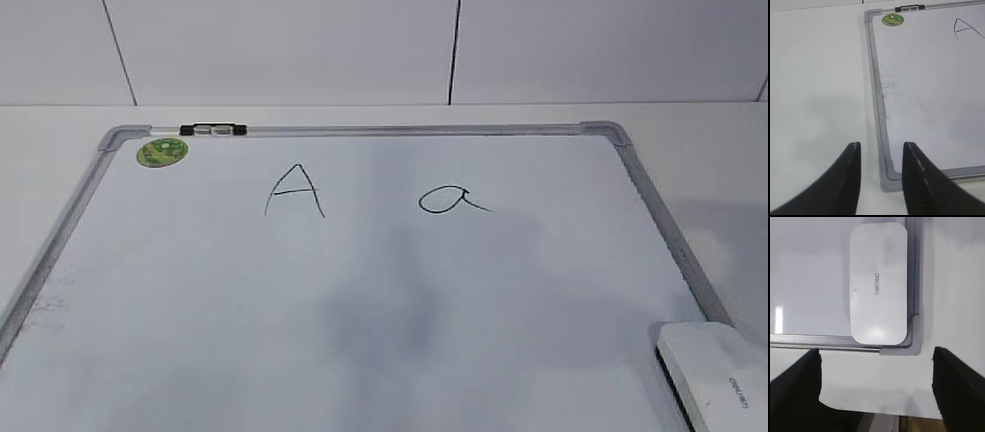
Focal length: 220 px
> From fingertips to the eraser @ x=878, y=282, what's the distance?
5.1 inches
